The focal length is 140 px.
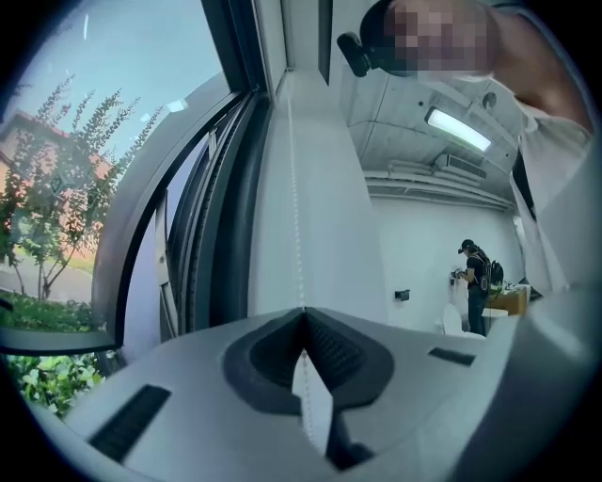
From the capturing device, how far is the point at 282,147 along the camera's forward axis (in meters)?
0.320

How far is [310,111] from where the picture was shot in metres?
0.372

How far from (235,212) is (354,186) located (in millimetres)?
232

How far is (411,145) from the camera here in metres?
1.460

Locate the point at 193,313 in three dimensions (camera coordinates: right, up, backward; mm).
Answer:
(-134, -92, -138)

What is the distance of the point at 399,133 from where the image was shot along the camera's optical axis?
133.5cm

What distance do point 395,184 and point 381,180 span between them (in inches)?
9.35

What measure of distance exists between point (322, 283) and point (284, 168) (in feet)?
0.835

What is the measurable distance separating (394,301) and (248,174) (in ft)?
7.068

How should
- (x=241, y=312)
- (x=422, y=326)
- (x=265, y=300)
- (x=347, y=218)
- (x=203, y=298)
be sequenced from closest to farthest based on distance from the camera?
(x=203, y=298) → (x=241, y=312) → (x=265, y=300) → (x=347, y=218) → (x=422, y=326)

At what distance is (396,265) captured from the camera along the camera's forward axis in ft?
5.837

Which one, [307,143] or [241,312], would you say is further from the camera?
[307,143]

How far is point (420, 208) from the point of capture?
2028mm

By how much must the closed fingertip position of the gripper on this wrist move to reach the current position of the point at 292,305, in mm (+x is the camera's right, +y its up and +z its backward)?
(-23, -51, -103)

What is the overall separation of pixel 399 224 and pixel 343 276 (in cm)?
229.1

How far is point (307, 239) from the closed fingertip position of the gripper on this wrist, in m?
0.144

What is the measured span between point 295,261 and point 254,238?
0.087 meters

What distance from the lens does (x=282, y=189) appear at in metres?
0.279

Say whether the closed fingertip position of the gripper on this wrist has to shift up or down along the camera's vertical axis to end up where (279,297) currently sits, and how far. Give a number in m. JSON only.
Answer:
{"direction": "down", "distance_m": 0.041}

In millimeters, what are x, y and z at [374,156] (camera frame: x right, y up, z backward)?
(1056, 1203, -1747)

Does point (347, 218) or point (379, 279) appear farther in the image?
point (347, 218)

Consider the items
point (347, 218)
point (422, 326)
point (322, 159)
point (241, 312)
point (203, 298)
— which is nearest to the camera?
point (203, 298)

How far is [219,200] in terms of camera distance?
0.204 meters

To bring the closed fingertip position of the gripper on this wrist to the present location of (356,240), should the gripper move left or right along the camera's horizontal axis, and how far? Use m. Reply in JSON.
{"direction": "right", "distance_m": 0.087}

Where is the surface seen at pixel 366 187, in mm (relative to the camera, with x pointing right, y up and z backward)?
(133, 107, -267)

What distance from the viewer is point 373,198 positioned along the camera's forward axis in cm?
211.9
